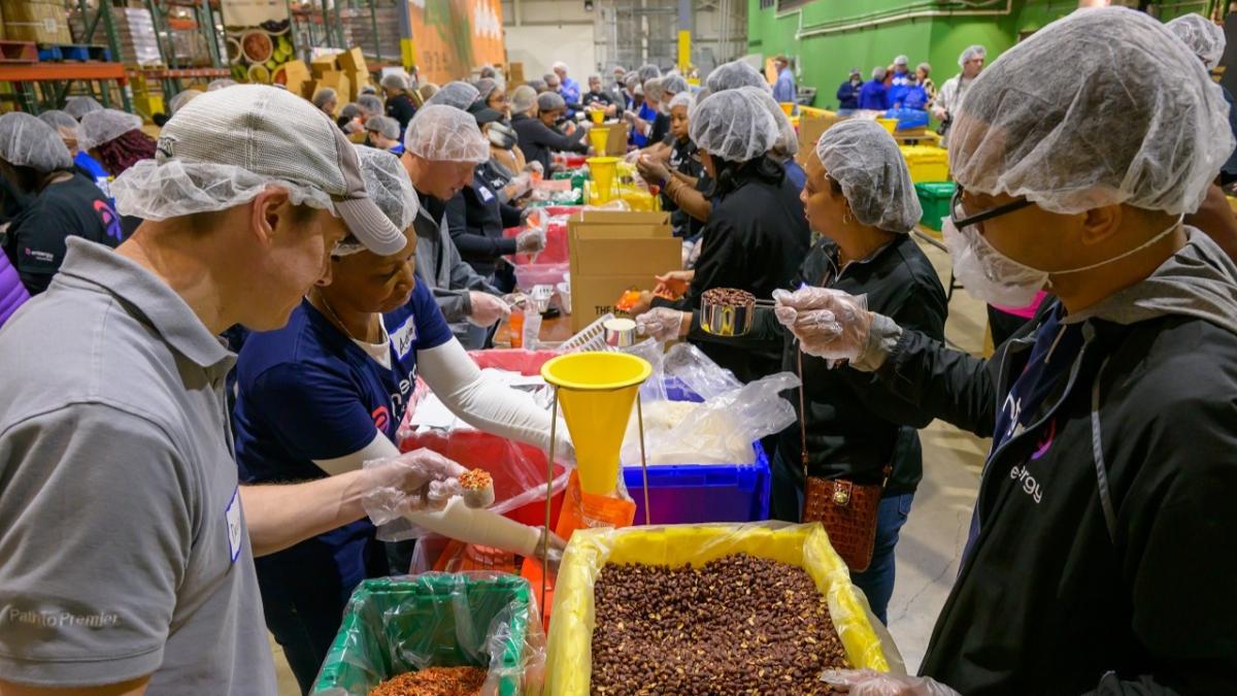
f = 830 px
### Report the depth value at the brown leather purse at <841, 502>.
1.54 m

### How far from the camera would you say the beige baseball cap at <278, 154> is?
0.90 m

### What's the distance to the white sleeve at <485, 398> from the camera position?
1.59 m

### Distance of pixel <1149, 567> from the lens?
0.79 m

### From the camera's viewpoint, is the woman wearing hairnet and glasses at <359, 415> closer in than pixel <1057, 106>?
nope

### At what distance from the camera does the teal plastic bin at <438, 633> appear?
1.28 m

